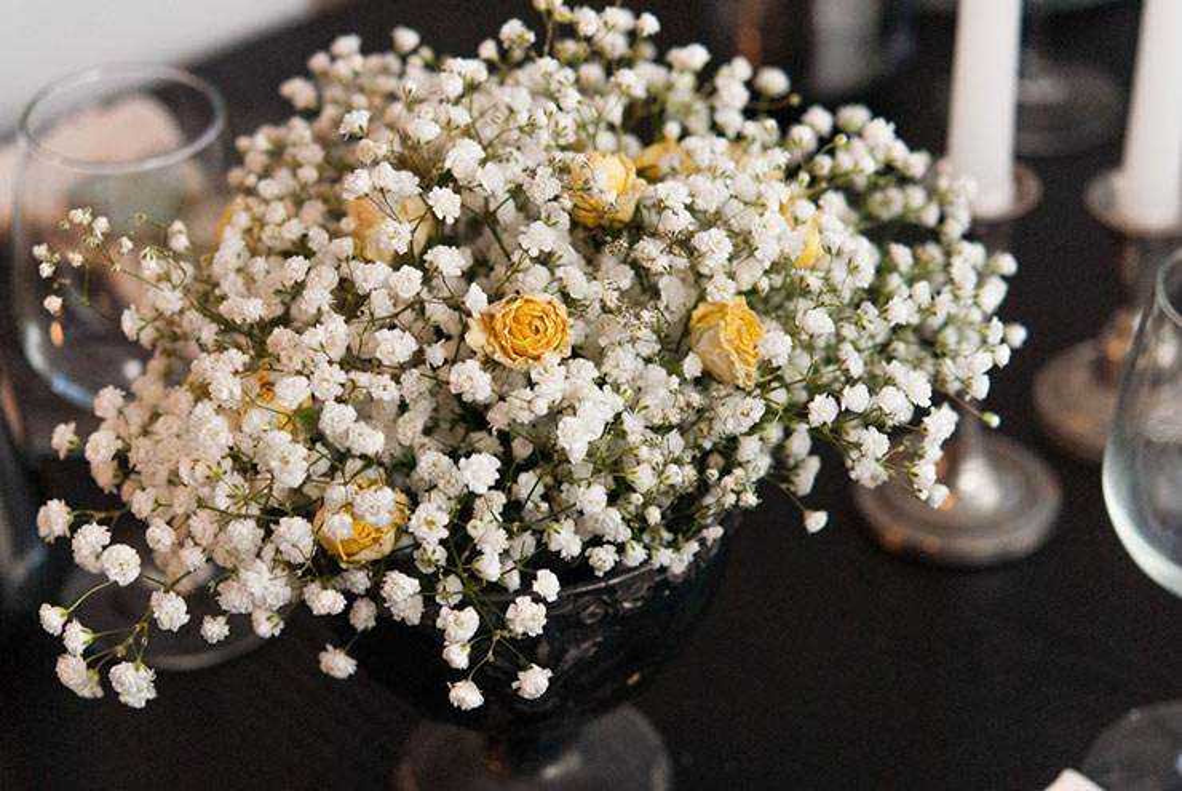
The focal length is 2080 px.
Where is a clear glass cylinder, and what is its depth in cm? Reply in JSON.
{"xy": [115, 179], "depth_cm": 70.9}
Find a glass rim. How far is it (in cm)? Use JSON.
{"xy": [131, 74], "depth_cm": 77.3}
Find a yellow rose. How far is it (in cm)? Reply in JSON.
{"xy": [521, 331], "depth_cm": 55.8}
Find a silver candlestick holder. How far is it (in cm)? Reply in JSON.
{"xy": [973, 472], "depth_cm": 75.2}
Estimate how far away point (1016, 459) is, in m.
0.764
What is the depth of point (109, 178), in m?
0.708
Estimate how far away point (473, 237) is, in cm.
61.3
